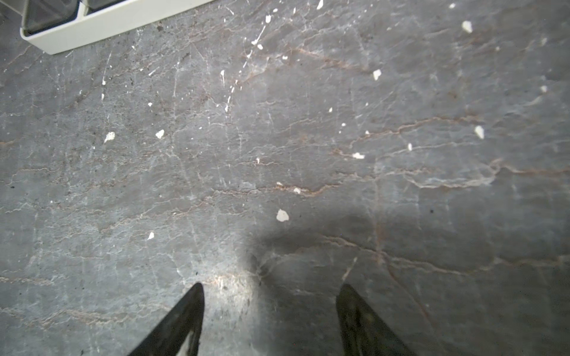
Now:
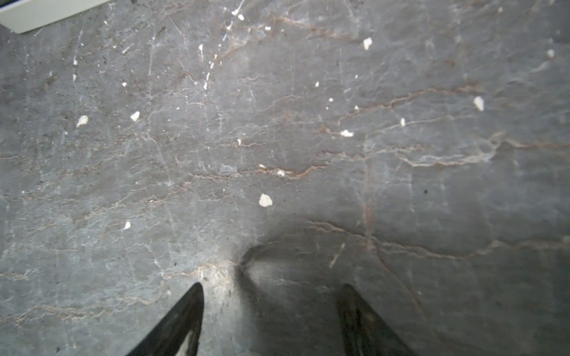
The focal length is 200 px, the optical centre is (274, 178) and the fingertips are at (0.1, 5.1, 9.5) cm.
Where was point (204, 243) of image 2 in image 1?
[225, 254]
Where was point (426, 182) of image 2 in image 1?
[432, 202]
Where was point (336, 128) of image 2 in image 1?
[349, 151]
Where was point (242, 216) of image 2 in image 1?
[260, 229]
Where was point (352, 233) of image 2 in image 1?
[364, 248]
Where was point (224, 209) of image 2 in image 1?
[243, 223]
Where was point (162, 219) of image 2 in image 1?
[184, 230]
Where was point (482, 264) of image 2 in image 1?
[484, 279]
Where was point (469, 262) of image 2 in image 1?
[473, 277]
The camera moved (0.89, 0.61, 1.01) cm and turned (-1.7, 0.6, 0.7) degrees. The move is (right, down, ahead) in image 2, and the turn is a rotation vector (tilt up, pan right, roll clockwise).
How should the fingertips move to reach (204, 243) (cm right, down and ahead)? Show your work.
In image 1: (225, 254)
Lens distortion: small
With the camera's turn undone = (225, 254) rotated by (1.7, -0.6, -0.7) degrees = (224, 248)
Shift in x = 224 - 204 = 20 px
Pixels from centre = 224 - 274 = -50 px
Depth = (focal length * move right - pixels from centre * move ahead) / shift = (200 * 0.89 - (-50) * 1.01) / 20 = (178 - (-50.5)) / 20 = 228.5 / 20 = 11.4 cm
Right of the camera: about -4.0 cm
Down from the camera: about 3.4 cm
Offset = (right, down, depth) - fingertips = (-4.0, 3.4, 11.4) - (0.1, 5.1, 9.5) = (-4.1, -1.7, 1.9) cm
Would closing now pinch that exact spot? no
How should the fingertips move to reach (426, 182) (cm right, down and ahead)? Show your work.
In image 1: (432, 202)
Lens distortion: small
With the camera's turn undone = (432, 202) rotated by (1.7, -0.6, -0.7) degrees = (428, 194)
Shift in y = 194 - 182 = 12 px
Pixels from centre = 194 - 178 = 16 px
Depth = (focal length * move down - pixels from centre * move ahead) / shift = (200 * 0.61 - 16 * 1.01) / 12 = (122 - 16.16) / 12 = 105.84 / 12 = 8.8 cm
Right of the camera = (x - centre x) * depth / focal length = (426 - 274) * 8.8 / 200 = 6.7 cm
Down from the camera = (y - centre y) * depth / focal length = (182 - 178) * 8.8 / 200 = 0.2 cm
Offset = (right, down, depth) - fingertips = (6.7, 0.2, 8.8) - (0.1, 5.1, 9.5) = (6.6, -4.9, -0.7) cm
Would closing now pinch that exact spot? no
